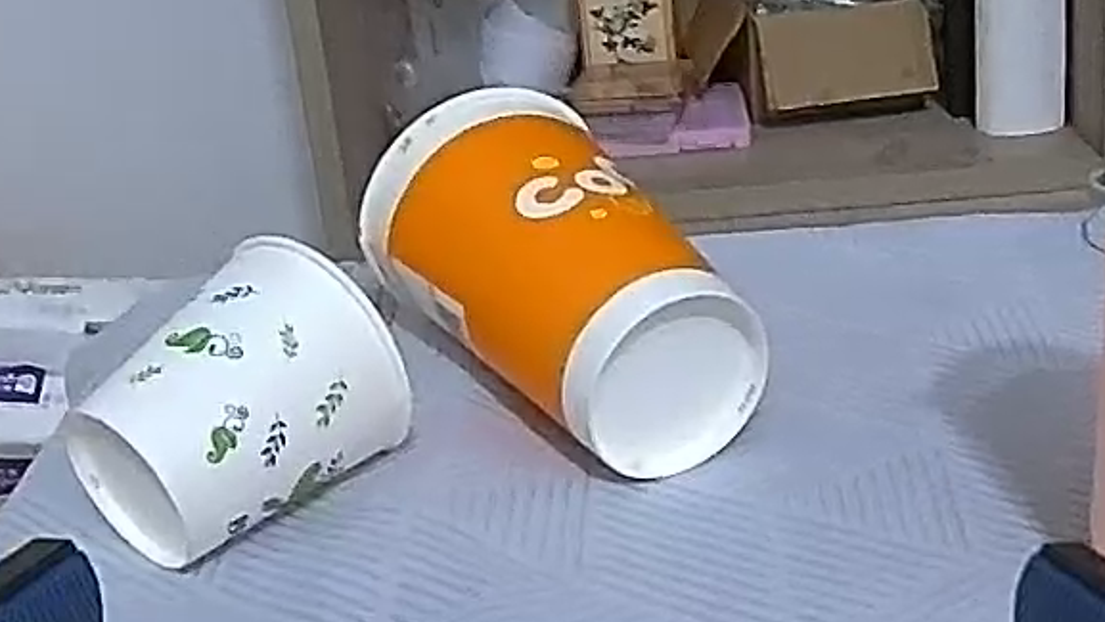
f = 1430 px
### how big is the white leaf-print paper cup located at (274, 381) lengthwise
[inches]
3.9 inches.

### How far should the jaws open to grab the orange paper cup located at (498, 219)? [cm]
6.8 centimeters.

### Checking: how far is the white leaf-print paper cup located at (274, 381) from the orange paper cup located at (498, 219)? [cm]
9.0 centimeters.

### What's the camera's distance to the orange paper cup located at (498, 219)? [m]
0.432 meters.

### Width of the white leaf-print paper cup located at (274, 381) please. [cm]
6.3 centimeters.

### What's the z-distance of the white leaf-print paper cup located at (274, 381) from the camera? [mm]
381 millimeters.

